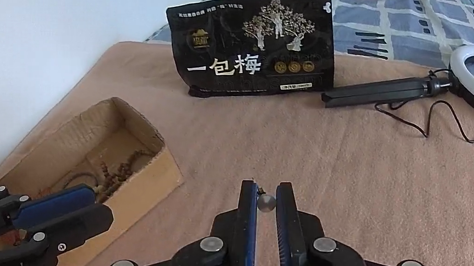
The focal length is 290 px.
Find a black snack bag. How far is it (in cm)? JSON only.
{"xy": [259, 45], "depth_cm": 39.9}
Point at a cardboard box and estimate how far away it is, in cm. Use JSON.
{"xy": [110, 129], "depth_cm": 38.8}
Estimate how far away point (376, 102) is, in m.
0.387
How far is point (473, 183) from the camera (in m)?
0.264
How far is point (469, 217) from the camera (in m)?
0.235
